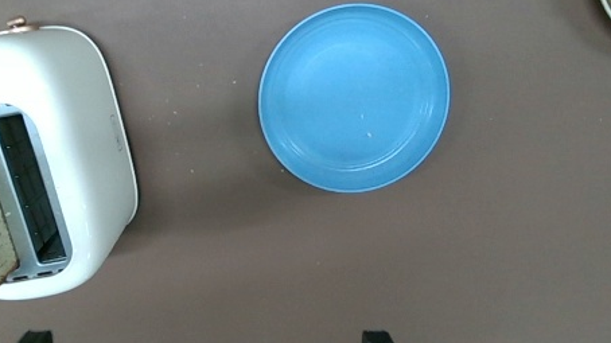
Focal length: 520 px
1. Would someone who claims the toaster lies left of the image centre be mistaken?
No.
2. Is it true that the toaster is anywhere but the right half of the image?
Yes.
